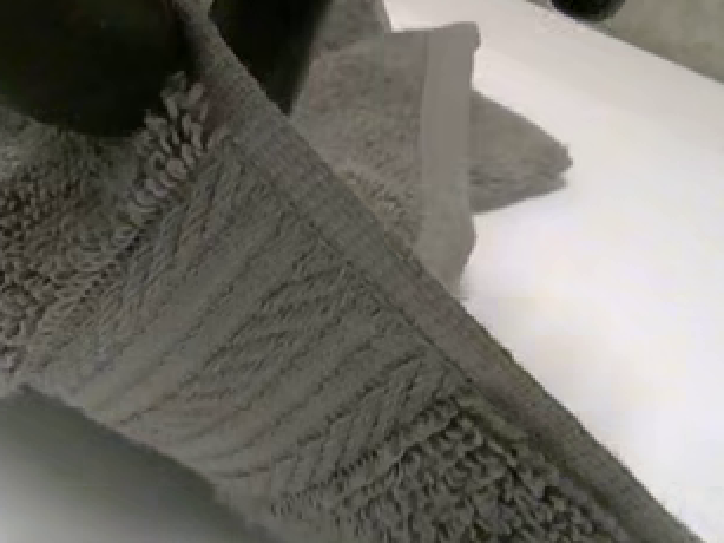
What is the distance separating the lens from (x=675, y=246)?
47.3 centimetres

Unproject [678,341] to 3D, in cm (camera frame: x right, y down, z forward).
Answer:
(13.1, 2.8, 41.4)

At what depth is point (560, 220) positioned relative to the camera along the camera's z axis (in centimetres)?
45.8

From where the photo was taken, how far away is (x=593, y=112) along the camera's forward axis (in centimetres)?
55.9

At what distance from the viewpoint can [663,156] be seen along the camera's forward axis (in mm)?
537

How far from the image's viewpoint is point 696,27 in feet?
2.159

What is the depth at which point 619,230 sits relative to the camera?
1.546 feet

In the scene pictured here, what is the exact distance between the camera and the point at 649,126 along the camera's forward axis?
1.844 ft

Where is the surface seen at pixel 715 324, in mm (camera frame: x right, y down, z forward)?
(152, 22, 432)

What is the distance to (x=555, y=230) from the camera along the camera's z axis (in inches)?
17.80

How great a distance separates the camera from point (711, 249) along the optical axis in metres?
0.480
